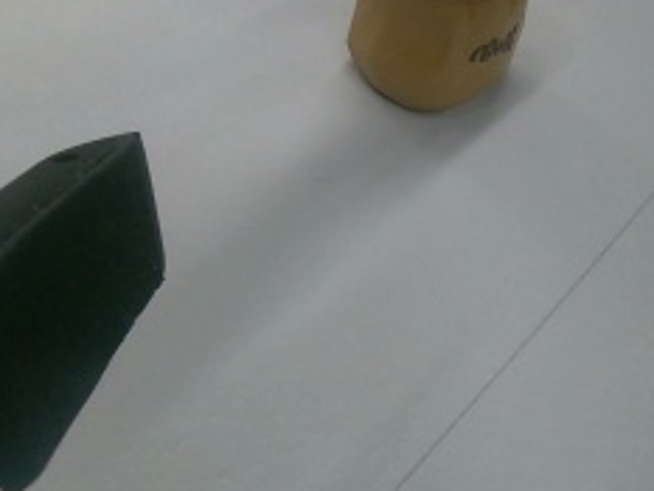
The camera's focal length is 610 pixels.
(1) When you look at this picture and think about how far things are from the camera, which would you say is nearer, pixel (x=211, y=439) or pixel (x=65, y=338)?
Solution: pixel (x=65, y=338)
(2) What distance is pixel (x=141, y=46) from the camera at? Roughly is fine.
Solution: approximately 30 centimetres
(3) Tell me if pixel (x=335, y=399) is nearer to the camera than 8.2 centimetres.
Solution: no
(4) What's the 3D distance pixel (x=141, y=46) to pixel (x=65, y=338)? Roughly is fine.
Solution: approximately 26 centimetres
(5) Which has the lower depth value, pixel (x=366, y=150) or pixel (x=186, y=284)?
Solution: pixel (x=186, y=284)
